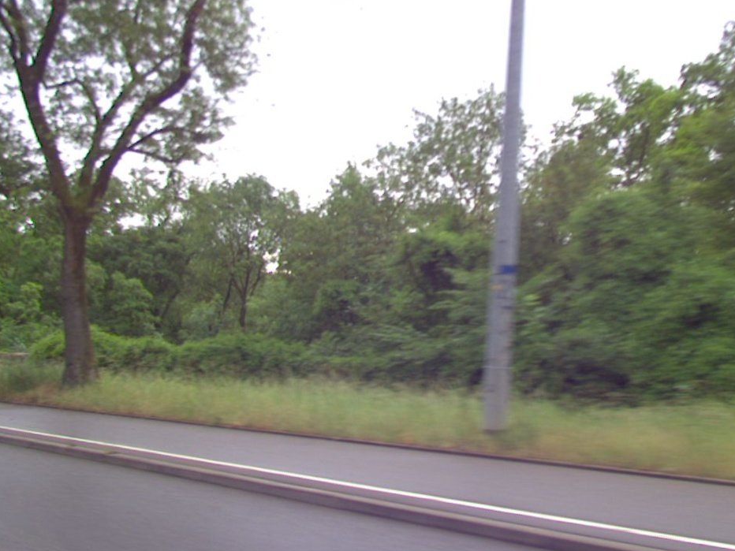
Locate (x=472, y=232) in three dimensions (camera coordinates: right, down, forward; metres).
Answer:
(3.27, -1.27, 24.02)

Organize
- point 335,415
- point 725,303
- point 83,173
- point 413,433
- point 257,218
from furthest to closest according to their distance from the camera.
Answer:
point 257,218, point 83,173, point 725,303, point 335,415, point 413,433

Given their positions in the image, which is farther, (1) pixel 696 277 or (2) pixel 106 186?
(2) pixel 106 186

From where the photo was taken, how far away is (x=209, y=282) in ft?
217

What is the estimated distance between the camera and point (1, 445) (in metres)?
11.2

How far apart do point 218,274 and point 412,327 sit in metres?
40.5

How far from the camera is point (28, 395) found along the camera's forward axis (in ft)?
59.4

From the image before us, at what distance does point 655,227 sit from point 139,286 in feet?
142

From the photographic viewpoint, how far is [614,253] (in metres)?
14.0

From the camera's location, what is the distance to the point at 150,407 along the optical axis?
14740 mm

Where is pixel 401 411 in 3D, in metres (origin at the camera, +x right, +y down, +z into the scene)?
(0.50, 1.90, 11.26)

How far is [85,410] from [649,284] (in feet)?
36.7

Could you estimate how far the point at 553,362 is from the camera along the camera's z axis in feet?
45.2

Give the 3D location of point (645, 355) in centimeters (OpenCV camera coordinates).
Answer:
(451, 126, 1243)

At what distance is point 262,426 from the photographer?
12.2m

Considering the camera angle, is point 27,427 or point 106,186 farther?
point 106,186

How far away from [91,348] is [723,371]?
13.3 m

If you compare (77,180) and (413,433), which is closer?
(413,433)

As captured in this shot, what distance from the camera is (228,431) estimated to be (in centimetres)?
1243

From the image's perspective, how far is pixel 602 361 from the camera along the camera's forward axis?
40.4ft

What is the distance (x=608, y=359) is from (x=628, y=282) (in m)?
1.89

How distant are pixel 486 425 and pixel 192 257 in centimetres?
5027

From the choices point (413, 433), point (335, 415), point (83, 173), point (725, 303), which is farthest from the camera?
point (83, 173)
